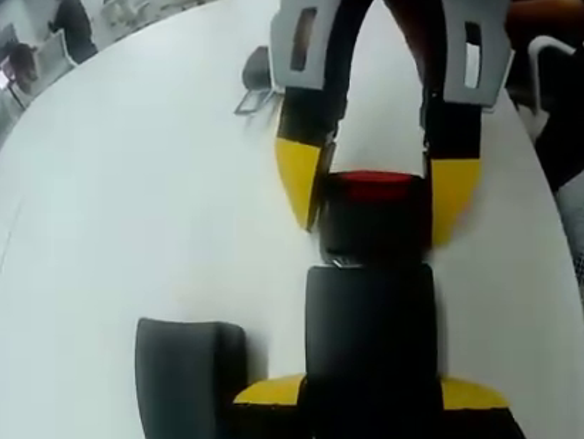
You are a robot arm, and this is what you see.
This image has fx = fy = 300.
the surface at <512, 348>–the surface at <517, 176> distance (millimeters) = 106
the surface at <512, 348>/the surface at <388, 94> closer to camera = surface at <512, 348>
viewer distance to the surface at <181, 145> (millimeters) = 216
